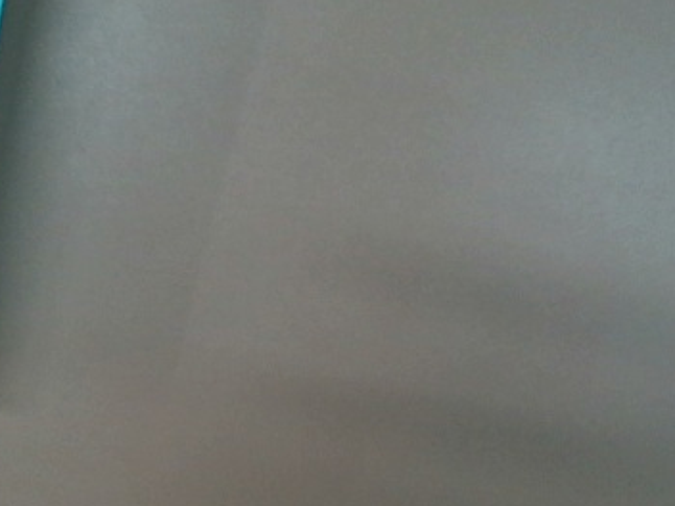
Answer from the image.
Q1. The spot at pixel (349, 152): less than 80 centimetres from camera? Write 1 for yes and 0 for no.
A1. 1

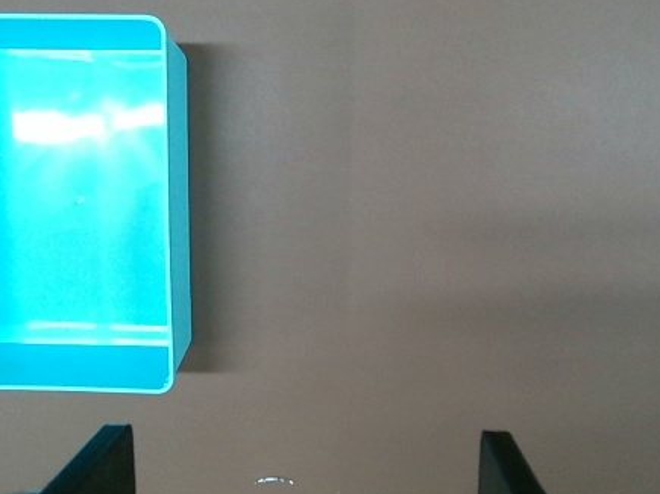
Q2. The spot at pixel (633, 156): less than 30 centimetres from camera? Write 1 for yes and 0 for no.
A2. 0

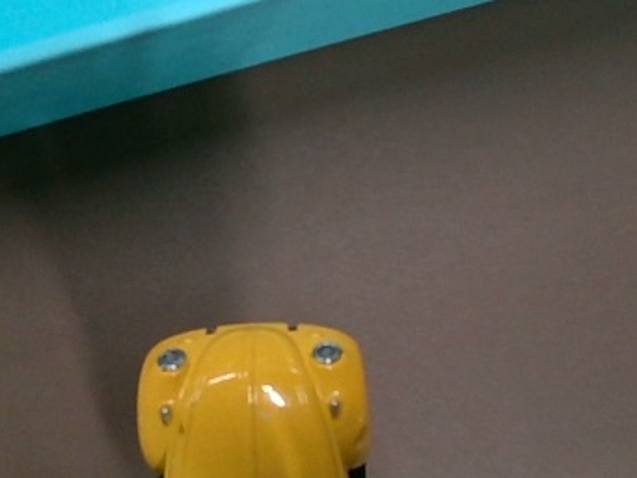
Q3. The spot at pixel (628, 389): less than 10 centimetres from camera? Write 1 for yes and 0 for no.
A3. 0

